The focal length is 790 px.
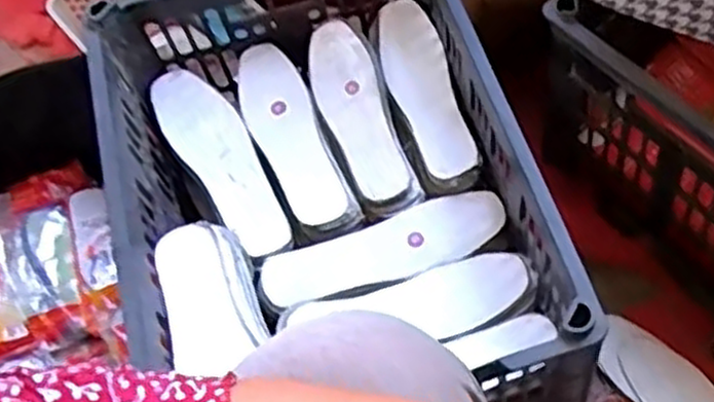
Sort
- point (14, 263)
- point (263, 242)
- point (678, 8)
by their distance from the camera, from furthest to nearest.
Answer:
point (14, 263)
point (263, 242)
point (678, 8)

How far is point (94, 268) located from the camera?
0.970 m

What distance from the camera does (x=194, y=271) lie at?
722mm

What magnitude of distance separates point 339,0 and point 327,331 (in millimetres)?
575

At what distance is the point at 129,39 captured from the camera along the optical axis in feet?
2.807

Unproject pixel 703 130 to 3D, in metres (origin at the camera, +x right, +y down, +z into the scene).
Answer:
(0.308, -0.065, 0.671)

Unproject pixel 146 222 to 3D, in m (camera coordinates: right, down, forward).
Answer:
(-0.186, 0.021, 0.752)

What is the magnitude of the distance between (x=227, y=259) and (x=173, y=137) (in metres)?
0.185

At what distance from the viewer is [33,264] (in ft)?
3.239

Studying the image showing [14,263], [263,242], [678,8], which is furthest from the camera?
[14,263]

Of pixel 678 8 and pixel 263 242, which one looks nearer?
pixel 678 8

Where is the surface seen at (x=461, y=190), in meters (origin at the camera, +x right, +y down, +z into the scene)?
(0.104, -0.010, 0.776)

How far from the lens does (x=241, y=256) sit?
2.526 ft

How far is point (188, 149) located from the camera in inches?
33.25

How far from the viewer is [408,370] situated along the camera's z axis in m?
0.380

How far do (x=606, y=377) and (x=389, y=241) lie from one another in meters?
0.279

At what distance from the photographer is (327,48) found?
87.6 cm

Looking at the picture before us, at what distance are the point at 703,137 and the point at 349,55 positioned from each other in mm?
375

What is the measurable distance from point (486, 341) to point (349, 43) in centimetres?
36.4

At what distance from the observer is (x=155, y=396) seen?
0.307m

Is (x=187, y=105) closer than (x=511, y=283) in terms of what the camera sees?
No

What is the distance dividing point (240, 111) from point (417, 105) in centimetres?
18.7

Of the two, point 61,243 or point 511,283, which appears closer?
point 511,283
